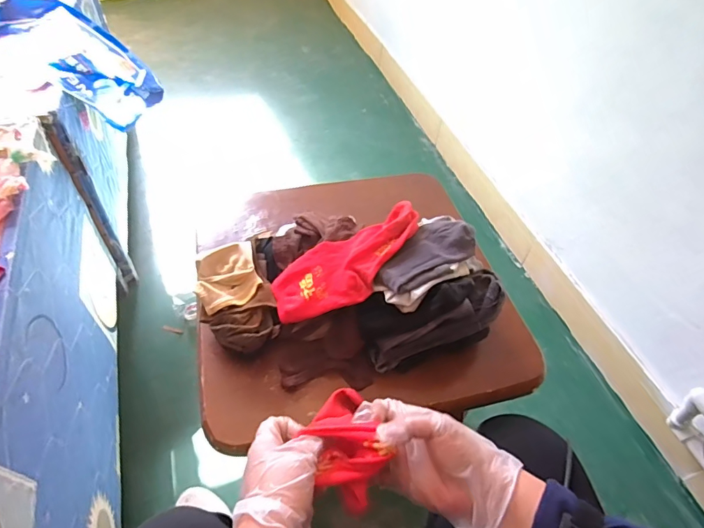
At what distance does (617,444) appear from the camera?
0.96 m

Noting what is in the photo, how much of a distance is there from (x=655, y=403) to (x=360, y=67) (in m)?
1.67

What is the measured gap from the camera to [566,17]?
1022 millimetres

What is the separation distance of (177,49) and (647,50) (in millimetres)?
1962

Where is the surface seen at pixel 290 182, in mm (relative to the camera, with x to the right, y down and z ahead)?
(-206, -274, 1508)

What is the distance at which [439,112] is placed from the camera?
5.263 feet

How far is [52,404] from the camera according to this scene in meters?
0.59

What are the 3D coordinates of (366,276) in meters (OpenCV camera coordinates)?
(0.018, 0.015, 0.569)

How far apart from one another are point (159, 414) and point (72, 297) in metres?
0.36

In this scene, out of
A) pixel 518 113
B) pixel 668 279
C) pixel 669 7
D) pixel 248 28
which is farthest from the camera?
pixel 248 28

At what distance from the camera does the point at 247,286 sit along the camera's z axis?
60.4 centimetres

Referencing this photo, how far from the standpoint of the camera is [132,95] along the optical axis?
1014 mm

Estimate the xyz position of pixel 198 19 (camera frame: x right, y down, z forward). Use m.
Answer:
(-0.789, -1.254, 2.288)

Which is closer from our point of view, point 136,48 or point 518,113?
point 518,113

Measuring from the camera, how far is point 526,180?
1.22 meters

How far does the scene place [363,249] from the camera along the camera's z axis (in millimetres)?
589

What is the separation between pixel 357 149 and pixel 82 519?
4.509ft

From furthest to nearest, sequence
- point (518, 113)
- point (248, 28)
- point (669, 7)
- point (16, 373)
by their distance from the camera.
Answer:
1. point (248, 28)
2. point (518, 113)
3. point (669, 7)
4. point (16, 373)

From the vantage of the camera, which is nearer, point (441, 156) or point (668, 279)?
point (668, 279)

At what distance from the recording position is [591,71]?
983mm

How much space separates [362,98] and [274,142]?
435mm

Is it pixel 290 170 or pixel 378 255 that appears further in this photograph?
pixel 290 170

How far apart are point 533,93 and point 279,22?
1638mm
